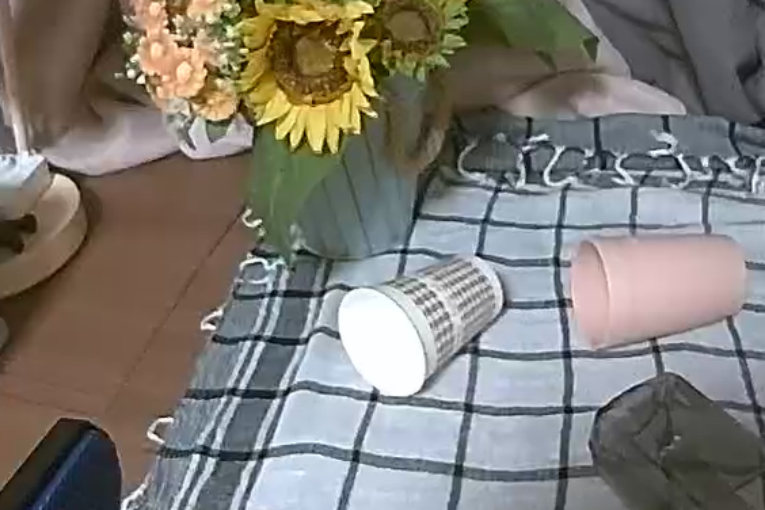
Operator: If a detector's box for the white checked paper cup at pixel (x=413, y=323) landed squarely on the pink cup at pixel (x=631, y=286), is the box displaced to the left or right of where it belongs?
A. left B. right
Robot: B
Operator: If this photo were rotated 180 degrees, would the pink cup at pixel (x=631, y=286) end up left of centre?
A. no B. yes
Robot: B
